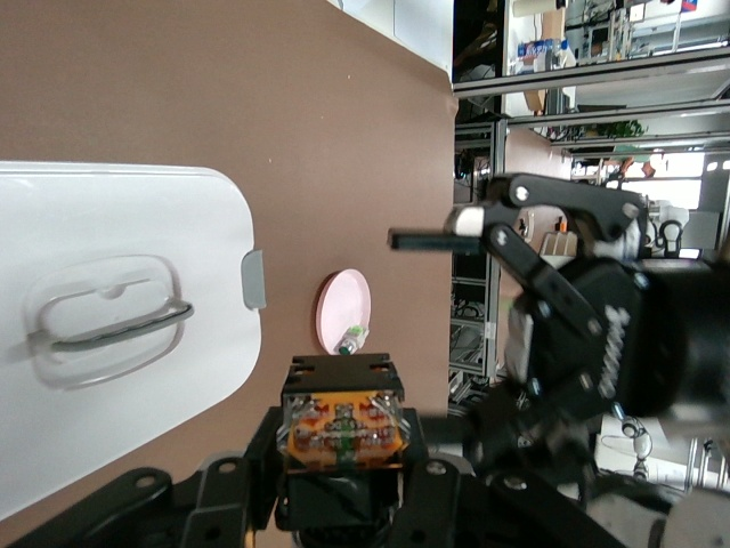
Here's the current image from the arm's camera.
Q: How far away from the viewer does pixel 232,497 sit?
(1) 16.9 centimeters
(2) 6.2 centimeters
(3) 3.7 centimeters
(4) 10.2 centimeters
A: 4
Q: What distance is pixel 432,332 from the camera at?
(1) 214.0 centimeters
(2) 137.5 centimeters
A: 2
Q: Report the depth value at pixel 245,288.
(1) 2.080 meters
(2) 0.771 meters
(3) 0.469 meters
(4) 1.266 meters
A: 3
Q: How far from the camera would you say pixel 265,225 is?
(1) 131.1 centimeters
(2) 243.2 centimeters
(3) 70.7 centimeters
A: 3
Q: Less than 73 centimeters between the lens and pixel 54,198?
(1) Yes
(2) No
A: 1
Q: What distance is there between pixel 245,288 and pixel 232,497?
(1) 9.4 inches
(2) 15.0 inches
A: 2
